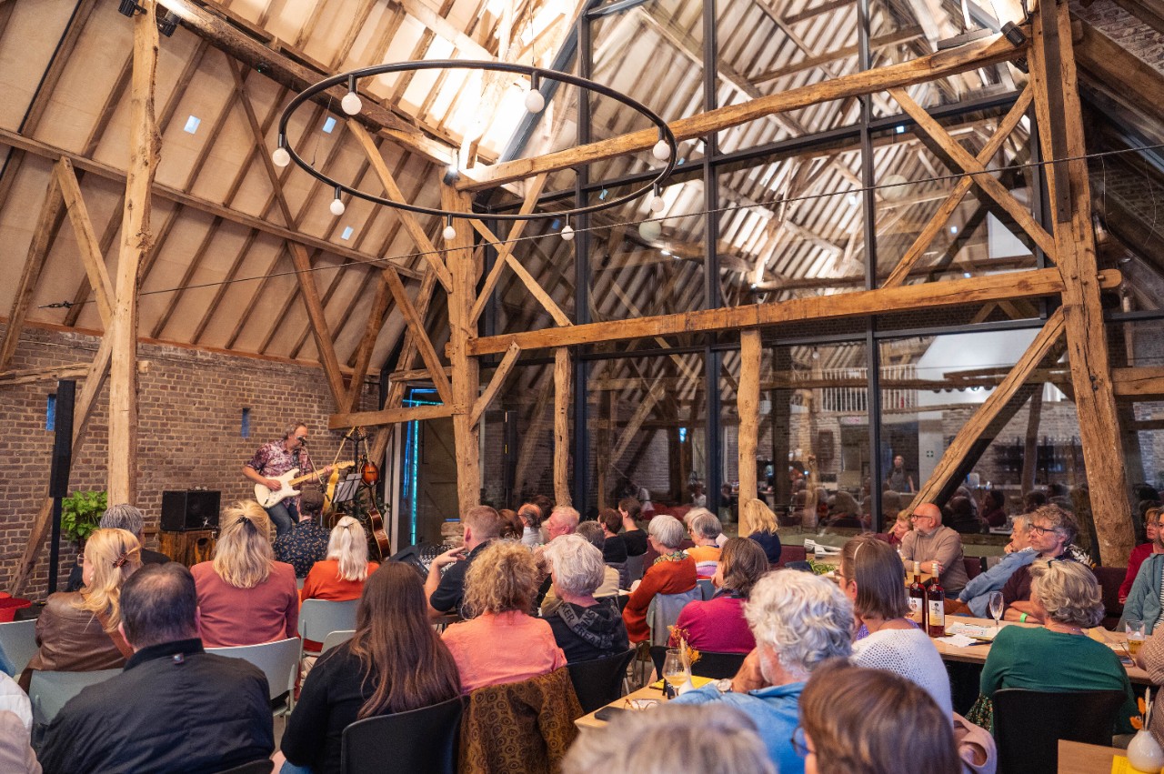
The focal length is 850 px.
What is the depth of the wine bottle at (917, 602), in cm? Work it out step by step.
Edges: (920, 573), (920, 627)
True span ≈ 28.5 cm
Apparent span = 627 - 573 = 54 px
Depth = focal length · true span / apparent span = 850 · 28.5 / 54 = 448.6 cm
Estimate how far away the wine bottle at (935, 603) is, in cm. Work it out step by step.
Edges: (934, 568), (936, 636)
True span ≈ 36.1 cm
Apparent span = √((936 - 934)² + (636 - 568)²) = 68 px
Depth = focal length · true span / apparent span = 850 · 36.1 / 68 = 451.2 cm
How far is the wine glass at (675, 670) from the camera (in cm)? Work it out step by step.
Edges: (675, 648), (675, 687)
True span ≈ 14.2 cm
Apparent span = 687 - 648 = 39 px
Depth = focal length · true span / apparent span = 850 · 14.2 / 39 = 309.5 cm
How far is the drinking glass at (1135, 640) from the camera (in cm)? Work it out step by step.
Edges: (1134, 620), (1134, 656)
True span ≈ 17.4 cm
Apparent span = 656 - 620 = 36 px
Depth = focal length · true span / apparent span = 850 · 17.4 / 36 = 410.8 cm
